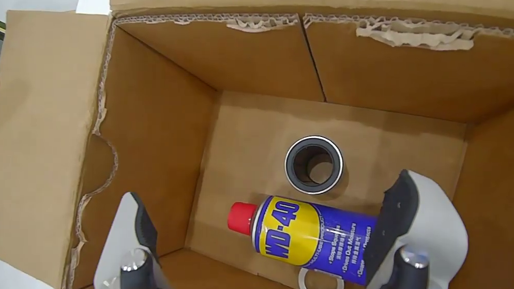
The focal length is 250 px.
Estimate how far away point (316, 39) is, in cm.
15.2
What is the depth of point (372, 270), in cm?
8.7
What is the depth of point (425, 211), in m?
0.08
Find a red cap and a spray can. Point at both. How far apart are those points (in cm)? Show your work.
Red cap: at (239, 221), depth ≈ 25.9 cm
Spray can: at (311, 236), depth ≈ 22.2 cm
Offset in the image plane ≈ 7.0 cm
Depth offset = 25.9 - 22.2 = 3.7 cm
Distance = sqrt(offset in the image plane^2 + depth offset^2) = sqrt(7.0^2 + 3.7^2) = 7.9 cm
